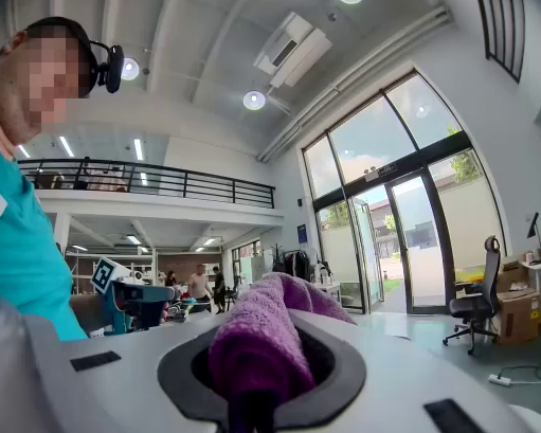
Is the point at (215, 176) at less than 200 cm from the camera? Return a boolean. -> False
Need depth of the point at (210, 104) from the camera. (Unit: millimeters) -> Around 4084 mm.
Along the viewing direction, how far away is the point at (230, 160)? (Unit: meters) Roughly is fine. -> Around 4.60 m.
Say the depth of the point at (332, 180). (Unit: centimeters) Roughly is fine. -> Around 381 cm.
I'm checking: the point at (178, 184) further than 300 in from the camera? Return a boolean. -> False
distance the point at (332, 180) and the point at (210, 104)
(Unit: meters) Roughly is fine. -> Around 4.13 m.
